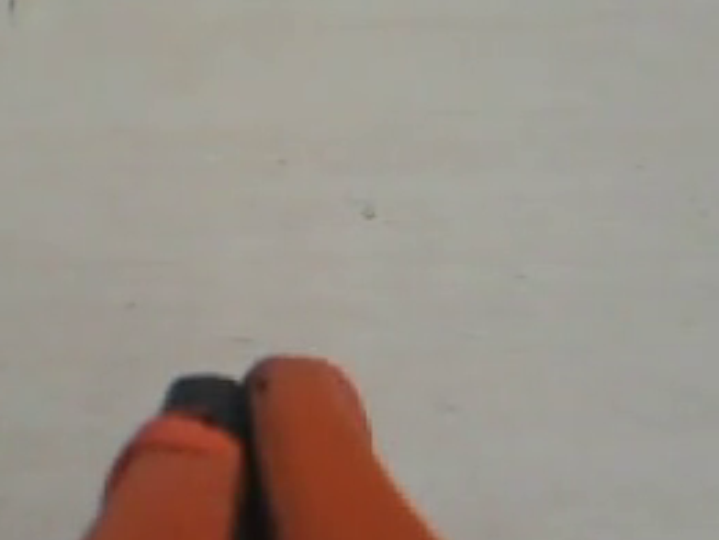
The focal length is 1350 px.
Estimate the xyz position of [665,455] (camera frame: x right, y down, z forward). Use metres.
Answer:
(0.073, 0.044, 0.347)

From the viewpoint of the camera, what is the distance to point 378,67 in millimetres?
470

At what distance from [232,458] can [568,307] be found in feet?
0.960

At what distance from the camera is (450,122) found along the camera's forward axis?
1.464 feet

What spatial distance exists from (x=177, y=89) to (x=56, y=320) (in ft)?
0.377

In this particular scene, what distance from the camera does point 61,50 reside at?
0.476m

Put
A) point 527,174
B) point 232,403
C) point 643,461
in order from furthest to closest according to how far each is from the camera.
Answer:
point 527,174, point 643,461, point 232,403

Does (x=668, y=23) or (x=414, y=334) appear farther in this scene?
(x=668, y=23)

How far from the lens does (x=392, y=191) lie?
420mm

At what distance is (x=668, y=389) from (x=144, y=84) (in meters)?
0.205

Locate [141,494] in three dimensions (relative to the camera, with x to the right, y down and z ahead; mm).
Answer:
(-15, 15, 94)

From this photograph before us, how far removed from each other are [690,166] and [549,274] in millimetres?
69

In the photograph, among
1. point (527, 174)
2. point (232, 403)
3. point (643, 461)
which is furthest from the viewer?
point (527, 174)

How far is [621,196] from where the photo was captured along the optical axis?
0.419 m

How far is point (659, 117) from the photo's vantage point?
45.0cm

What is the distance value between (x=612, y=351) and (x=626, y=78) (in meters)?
0.130

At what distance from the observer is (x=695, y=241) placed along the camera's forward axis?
1.329 feet

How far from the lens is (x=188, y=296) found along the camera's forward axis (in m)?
0.384

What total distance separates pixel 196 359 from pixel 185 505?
276 millimetres

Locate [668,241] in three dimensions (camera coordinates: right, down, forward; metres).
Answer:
(0.089, -0.009, 0.405)

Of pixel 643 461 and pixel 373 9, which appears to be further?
pixel 373 9

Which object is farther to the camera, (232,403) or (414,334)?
(414,334)

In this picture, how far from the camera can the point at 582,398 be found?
0.360 m
